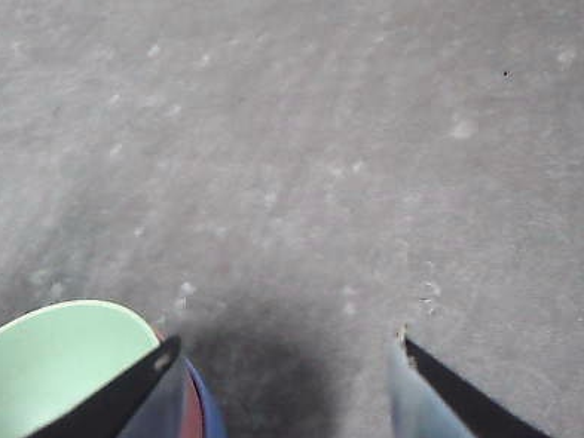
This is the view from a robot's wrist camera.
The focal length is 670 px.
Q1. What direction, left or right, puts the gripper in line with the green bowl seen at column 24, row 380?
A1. left

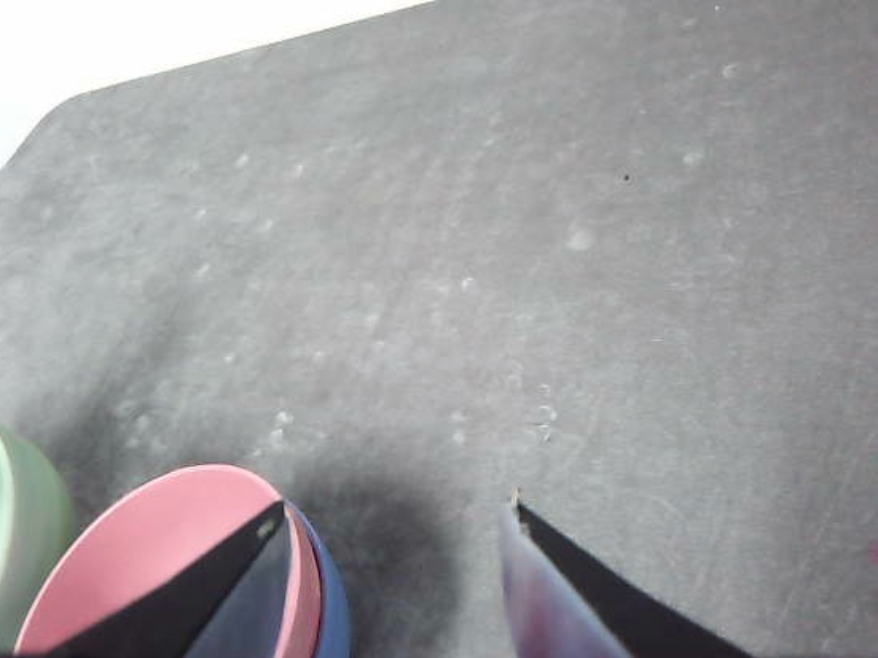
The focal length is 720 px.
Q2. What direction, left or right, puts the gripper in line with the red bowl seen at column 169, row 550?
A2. left

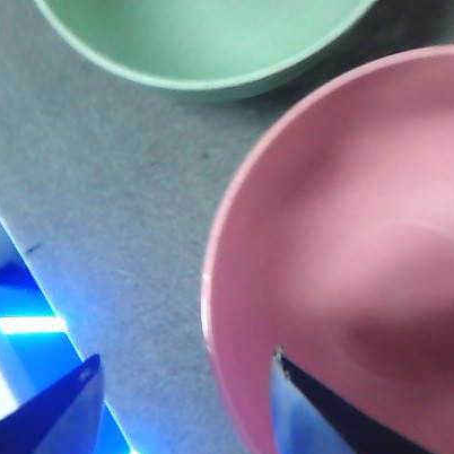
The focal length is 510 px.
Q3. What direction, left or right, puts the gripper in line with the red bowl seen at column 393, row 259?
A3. right

